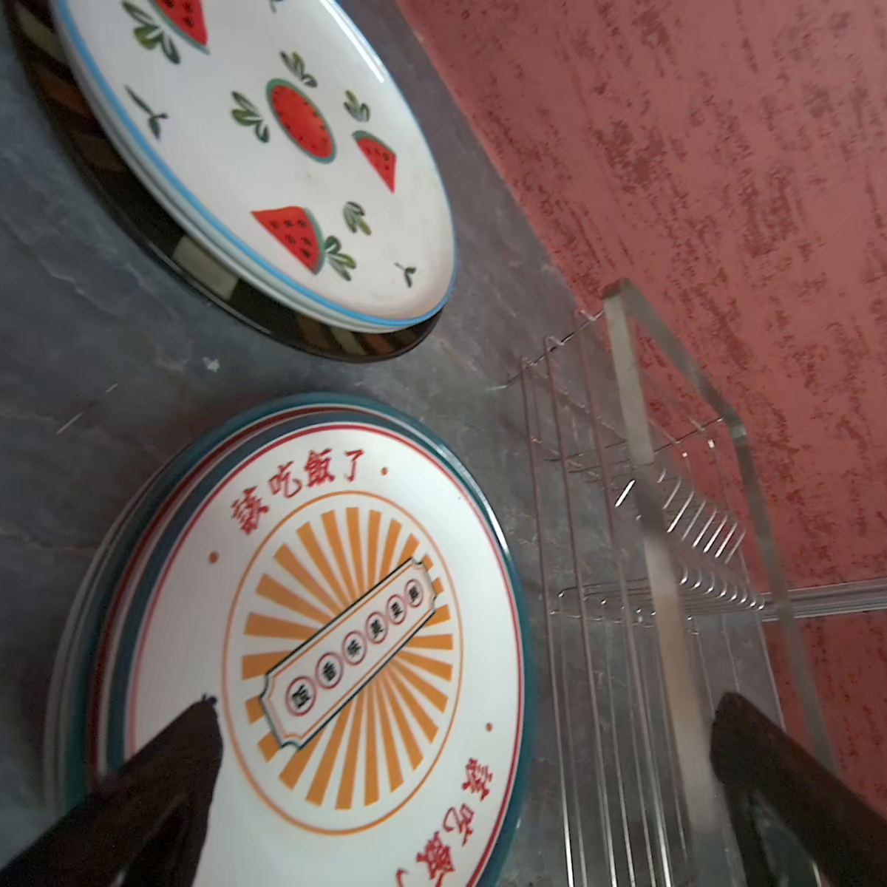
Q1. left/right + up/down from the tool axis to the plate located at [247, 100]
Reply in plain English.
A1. 0.095 metres to the left and 0.115 metres up in the end effector's frame.

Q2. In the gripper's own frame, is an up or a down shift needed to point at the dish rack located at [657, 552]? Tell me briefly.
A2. Move down.

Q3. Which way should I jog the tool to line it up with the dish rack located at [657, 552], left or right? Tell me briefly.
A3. I'm going with right.

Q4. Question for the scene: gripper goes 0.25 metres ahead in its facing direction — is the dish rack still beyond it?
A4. no

